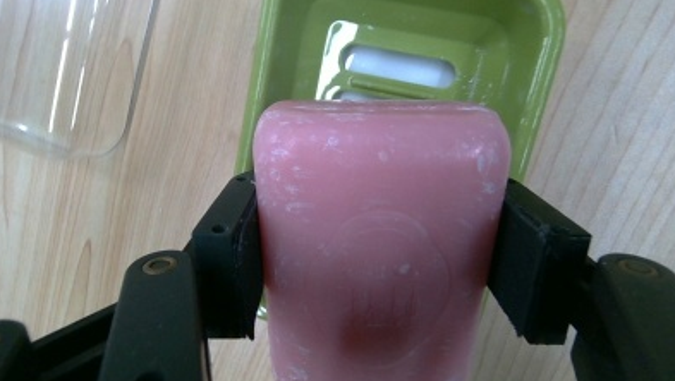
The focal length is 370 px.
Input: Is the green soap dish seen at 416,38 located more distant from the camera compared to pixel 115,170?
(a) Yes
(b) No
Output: b
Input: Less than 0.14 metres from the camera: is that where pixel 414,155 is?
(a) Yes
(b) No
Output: a
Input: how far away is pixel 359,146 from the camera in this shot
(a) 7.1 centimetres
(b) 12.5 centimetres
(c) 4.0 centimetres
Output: a
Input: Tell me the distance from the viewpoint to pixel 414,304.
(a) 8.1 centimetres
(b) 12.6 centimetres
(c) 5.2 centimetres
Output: a
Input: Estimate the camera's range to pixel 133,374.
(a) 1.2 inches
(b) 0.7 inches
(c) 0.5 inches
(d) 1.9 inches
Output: d
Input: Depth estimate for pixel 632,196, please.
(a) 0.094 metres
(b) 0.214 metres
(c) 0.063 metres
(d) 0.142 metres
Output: d
